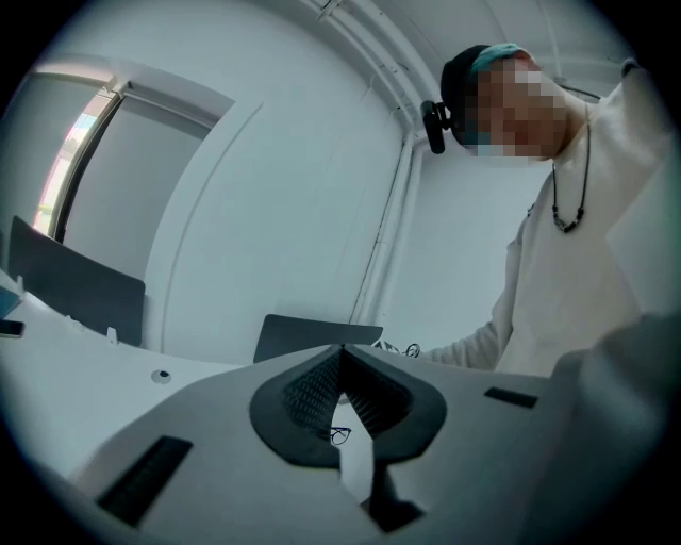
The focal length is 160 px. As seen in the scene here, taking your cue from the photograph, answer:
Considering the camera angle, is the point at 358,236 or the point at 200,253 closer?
the point at 200,253

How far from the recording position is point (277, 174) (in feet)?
2.070

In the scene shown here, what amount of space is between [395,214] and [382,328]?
0.842m

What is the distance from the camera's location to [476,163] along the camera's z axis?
935 millimetres

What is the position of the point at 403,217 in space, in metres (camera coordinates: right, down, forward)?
(0.501, -0.416, 1.199)

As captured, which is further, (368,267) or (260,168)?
(368,267)

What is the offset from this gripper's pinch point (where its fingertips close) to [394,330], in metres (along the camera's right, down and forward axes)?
(0.372, 0.381, 0.964)

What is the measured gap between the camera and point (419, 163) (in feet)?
4.160

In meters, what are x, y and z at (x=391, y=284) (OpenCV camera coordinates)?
(0.366, 0.110, 1.139)

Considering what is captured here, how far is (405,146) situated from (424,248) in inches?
38.75

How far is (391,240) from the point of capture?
1.138m

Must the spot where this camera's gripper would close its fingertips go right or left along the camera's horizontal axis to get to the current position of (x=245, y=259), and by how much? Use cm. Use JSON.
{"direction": "left", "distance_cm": 40.3}

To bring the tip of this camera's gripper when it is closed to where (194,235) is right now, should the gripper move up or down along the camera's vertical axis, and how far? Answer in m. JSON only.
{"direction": "up", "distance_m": 0.179}

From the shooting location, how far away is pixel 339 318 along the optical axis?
1007mm

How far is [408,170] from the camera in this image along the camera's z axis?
123.7cm

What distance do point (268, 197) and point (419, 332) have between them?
115.3cm

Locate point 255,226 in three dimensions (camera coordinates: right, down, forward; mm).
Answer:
(-356, -183, 614)

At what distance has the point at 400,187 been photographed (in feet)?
3.818

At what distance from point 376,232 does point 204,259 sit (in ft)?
3.334

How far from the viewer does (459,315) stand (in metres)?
0.825

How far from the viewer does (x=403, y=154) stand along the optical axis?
1.199 metres

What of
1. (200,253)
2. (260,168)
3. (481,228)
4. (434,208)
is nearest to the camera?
(200,253)

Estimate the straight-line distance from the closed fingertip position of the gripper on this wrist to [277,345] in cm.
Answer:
63.2

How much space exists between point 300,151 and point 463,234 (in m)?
1.119

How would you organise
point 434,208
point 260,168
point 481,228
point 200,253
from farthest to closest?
point 434,208
point 481,228
point 260,168
point 200,253

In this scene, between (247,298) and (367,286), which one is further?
(367,286)

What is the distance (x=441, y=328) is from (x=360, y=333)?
51.1 cm
